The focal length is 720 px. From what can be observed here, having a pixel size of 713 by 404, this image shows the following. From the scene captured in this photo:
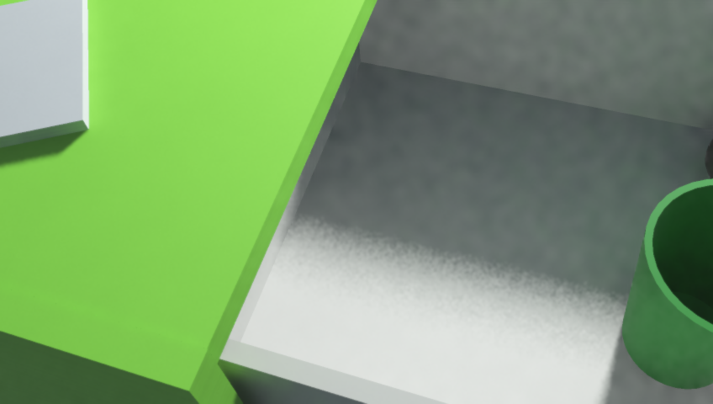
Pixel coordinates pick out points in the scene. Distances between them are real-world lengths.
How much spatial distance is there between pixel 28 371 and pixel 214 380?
9.1 centimetres

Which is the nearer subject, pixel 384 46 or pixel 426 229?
pixel 426 229

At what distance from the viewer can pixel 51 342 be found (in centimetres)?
22.4

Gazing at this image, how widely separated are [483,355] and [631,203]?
0.122 metres

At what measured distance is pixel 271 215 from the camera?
0.816 feet

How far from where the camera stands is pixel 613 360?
34.4cm

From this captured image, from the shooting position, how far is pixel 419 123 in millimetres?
429

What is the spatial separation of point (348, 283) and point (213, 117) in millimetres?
138

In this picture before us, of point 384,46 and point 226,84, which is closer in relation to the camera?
point 226,84

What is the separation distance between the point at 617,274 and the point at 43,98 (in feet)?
0.922

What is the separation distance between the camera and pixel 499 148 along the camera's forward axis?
1.363ft

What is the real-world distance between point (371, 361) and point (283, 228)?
0.086 m

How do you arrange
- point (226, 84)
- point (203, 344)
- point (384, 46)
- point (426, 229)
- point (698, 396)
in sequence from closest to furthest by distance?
1. point (203, 344)
2. point (226, 84)
3. point (698, 396)
4. point (426, 229)
5. point (384, 46)

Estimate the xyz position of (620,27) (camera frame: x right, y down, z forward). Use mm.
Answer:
(137, -91, 374)

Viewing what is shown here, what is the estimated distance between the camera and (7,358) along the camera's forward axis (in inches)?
10.49

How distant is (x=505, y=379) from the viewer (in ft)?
1.123

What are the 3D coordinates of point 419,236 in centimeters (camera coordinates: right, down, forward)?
(3.4, 1.8, 38.8)

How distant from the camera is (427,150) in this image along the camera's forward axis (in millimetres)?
418

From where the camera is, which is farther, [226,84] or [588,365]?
[588,365]

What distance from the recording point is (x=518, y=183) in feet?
1.318

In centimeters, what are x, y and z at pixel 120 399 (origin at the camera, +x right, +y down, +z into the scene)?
(-8.6, 7.2, 26.1)

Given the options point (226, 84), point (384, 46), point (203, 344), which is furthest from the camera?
point (384, 46)

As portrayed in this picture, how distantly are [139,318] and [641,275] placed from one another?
19.6cm
